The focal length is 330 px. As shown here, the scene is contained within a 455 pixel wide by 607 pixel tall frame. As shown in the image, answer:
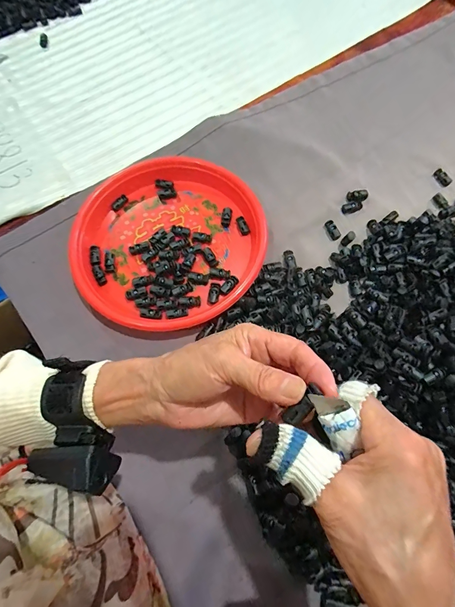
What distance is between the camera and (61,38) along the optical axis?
2.095 feet

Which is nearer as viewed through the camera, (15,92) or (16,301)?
(16,301)

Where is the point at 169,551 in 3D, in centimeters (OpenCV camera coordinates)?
(-5.8, 25.1, 33.0)

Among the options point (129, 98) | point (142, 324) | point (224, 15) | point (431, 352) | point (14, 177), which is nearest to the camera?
point (431, 352)

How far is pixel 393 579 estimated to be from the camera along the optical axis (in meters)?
0.139

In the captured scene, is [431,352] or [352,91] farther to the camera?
[352,91]

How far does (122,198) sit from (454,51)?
0.623 m

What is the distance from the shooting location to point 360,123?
20.29 inches

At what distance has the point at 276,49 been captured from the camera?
23.41 inches

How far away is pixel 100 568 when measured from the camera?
280mm

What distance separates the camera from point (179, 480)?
1.169ft

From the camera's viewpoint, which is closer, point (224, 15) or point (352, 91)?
point (352, 91)

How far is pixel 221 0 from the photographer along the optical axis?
657mm

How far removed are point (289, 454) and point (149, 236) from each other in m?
0.367

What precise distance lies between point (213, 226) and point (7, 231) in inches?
11.83

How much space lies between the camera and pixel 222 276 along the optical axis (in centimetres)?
42.9

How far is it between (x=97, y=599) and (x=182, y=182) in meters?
0.479

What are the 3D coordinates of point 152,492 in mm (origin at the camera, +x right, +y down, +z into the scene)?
(-81, 204, 352)

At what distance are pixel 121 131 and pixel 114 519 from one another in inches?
21.69

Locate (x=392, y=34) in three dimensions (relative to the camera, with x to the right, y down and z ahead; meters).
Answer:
(0.297, -0.483, 0.586)

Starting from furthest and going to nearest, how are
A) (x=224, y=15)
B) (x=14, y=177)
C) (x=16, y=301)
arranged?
(x=224, y=15) > (x=14, y=177) > (x=16, y=301)

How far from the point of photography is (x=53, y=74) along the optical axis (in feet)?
1.970

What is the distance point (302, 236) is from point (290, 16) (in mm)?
492
